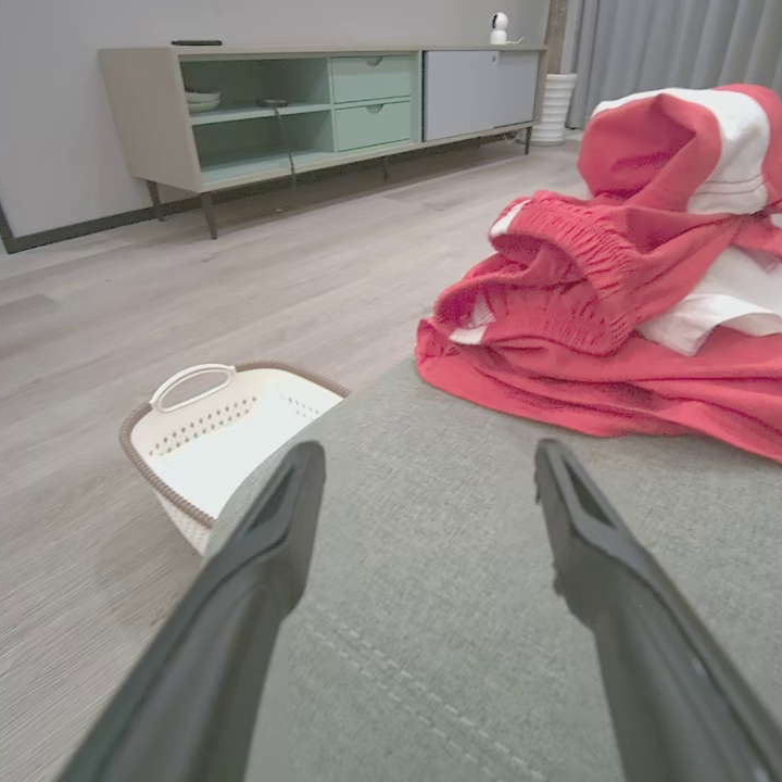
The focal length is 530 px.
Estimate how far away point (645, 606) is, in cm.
6.9
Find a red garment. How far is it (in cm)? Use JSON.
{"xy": [535, 349], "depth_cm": 27.9}
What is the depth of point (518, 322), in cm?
28.5
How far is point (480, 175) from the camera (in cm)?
239.0
